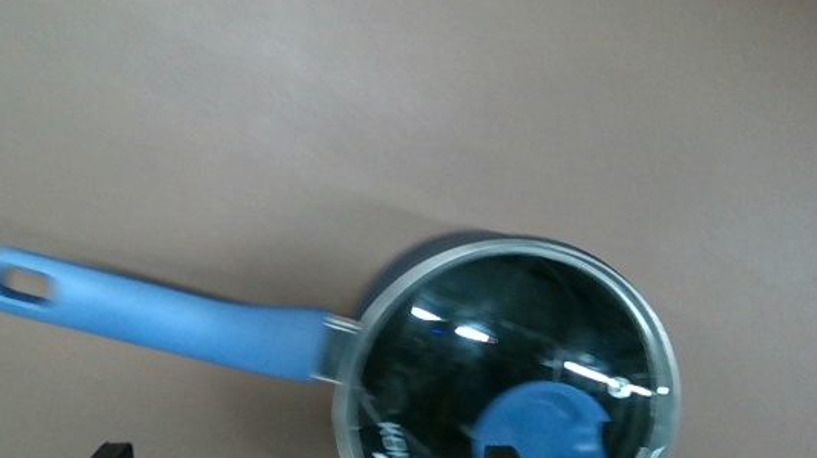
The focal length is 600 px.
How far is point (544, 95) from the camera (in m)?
0.369
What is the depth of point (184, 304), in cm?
28.6
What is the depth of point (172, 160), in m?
0.363
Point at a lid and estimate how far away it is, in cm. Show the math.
Position in the image: (508, 340)
Edges: (341, 450), (668, 345)
Span in pixels = sqrt((668 - 341)^2 + (450 - 345)^2) = 343 px
Physical span ≈ 18.1 cm
Depth = focal length * physical span / span in pixels = 600 * 18.1 / 343 = 31.7 cm
